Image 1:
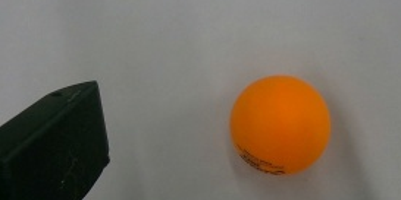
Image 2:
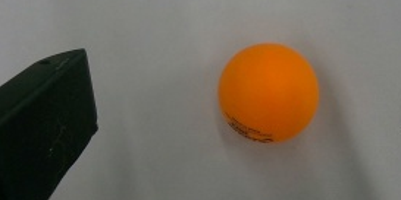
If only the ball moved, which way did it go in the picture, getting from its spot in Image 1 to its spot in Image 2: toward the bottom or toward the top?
toward the top
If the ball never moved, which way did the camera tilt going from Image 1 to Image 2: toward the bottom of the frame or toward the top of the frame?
toward the bottom of the frame
